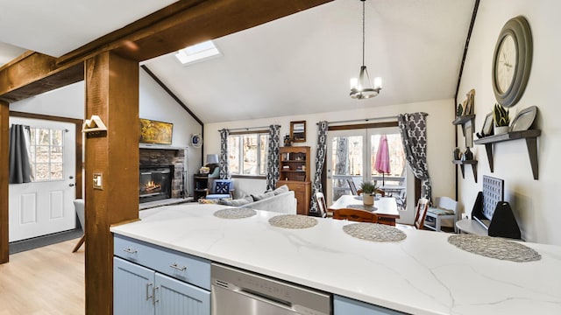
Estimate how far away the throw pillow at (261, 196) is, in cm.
382.0
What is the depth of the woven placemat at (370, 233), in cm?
138.4
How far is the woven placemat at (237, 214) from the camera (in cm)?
189.5
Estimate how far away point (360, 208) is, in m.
3.014
